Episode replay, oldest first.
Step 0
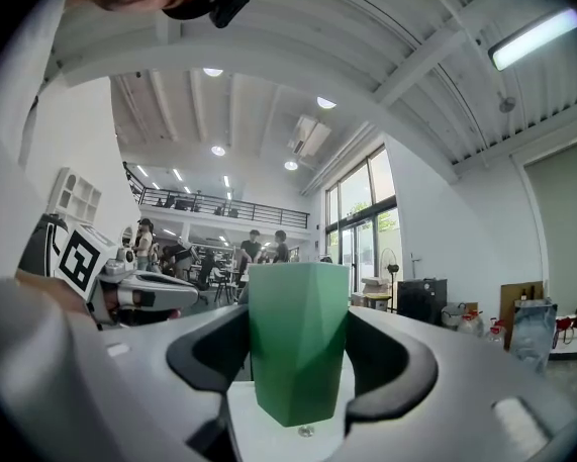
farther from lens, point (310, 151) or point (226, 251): Point (226, 251).
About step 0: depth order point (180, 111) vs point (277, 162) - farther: Point (277, 162).
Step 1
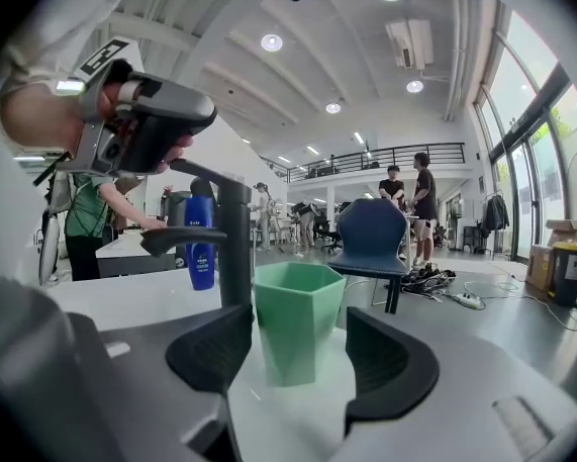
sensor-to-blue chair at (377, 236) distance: 3.0 feet.
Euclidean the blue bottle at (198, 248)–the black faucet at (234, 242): 0.5 feet.
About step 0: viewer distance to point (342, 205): 17.1 feet.
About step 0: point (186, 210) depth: 19.1 feet.
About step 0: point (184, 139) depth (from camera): 18.3 feet.
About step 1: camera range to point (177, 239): 0.5 feet.
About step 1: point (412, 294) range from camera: 3.6 feet.
